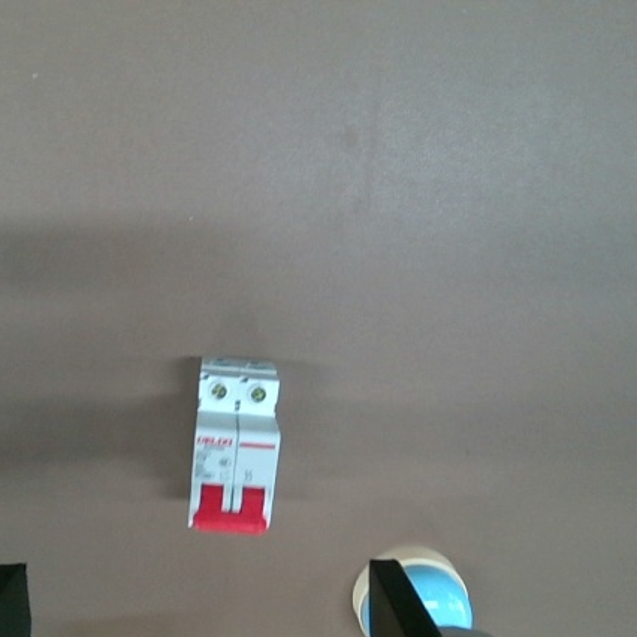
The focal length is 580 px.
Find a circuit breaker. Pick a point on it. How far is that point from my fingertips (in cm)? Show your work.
Where the fingertips would meet: at (198, 571), depth ≈ 16.4 cm
Circuit breaker: at (237, 444), depth ≈ 24.5 cm
Ahead = object depth - fingertip depth = 24.5 - 16.4 = 8.1 cm
Right of the fingertips ≈ 1.1 cm
Down from the fingertips ≈ -2.4 cm
Straight-line distance = √(ahead² + right² + down²) = √(8.1² + 1.1² + (-2.4)²) = 8.5 cm
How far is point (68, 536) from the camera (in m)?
0.33
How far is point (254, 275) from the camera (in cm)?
28.9
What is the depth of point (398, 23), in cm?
26.1
